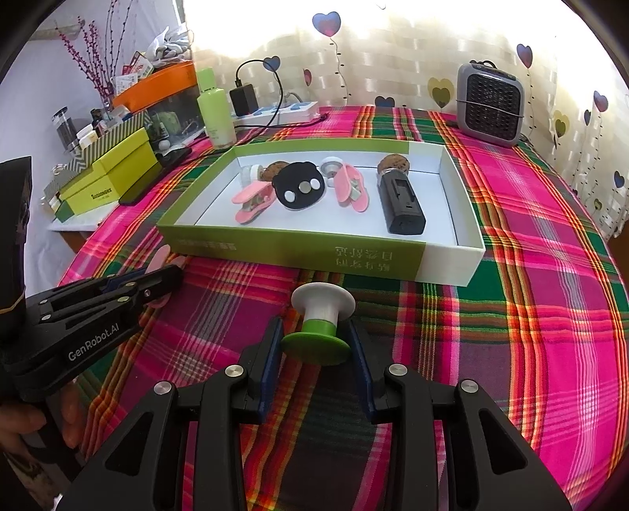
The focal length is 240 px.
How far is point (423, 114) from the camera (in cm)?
37.6
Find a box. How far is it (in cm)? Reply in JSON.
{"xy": [326, 236], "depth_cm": 13.3}
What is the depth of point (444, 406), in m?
0.062
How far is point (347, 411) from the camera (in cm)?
10.3
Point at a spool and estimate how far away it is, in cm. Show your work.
Pixel: (324, 304)
Edge pixels: (314, 364), (322, 282)
Size in pixels = √((322 − 314)² + (364 − 282)²) = 82 px
True size ≈ 4.0 cm
Depth = focal length × true size ÷ size in pixels = 240 × 4.0 ÷ 82 = 11.7 cm
